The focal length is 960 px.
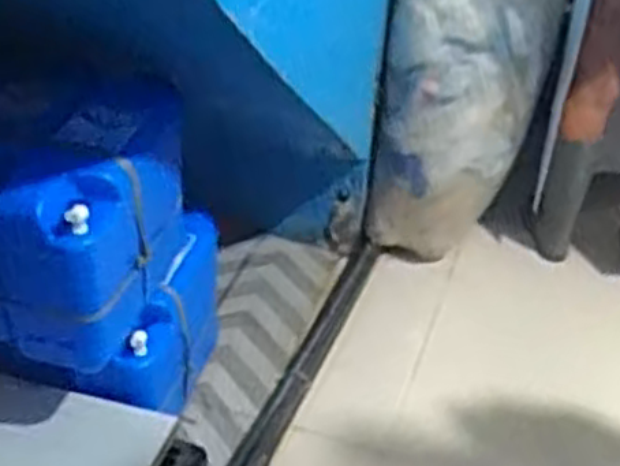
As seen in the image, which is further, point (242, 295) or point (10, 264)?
point (242, 295)

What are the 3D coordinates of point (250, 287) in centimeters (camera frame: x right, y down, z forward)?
(-15.2, 14.0, 244.6)

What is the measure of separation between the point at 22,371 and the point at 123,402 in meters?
0.19

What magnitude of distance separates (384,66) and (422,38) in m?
0.10

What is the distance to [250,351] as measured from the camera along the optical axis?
2.26 m

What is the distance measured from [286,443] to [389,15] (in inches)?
39.47

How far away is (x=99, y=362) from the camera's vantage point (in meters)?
1.66

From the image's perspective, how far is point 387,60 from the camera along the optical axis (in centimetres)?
219.9

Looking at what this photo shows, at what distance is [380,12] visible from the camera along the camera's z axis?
222.0 centimetres

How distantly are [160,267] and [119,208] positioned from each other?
31.3 centimetres

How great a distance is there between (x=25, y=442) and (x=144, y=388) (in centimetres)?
23.2

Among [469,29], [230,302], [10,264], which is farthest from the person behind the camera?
[230,302]

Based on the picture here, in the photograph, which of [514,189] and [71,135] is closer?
[71,135]

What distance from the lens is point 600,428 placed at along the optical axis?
76.46 inches

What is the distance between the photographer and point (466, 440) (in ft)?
6.81

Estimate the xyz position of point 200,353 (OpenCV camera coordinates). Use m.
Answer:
(-0.248, 0.271, 2.160)

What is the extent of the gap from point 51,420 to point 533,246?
138.8 cm

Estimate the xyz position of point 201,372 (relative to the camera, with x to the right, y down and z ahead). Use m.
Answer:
(-0.248, 0.318, 2.180)

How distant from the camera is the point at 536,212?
2.51 metres

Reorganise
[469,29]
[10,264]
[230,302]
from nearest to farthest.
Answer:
[10,264], [469,29], [230,302]

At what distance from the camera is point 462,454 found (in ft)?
6.66

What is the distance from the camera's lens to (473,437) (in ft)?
6.81

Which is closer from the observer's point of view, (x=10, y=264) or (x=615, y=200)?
(x=10, y=264)
